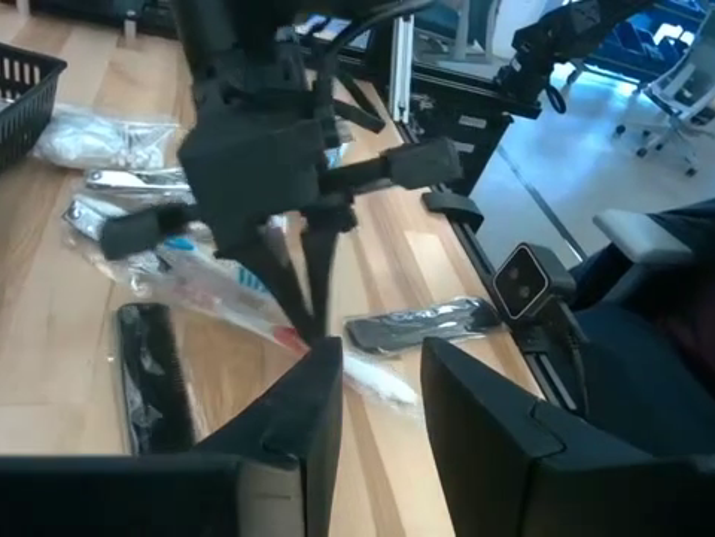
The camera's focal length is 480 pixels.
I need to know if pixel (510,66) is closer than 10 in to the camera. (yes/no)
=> no
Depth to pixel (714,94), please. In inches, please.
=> 133.7
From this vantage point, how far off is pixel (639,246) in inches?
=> 28.4
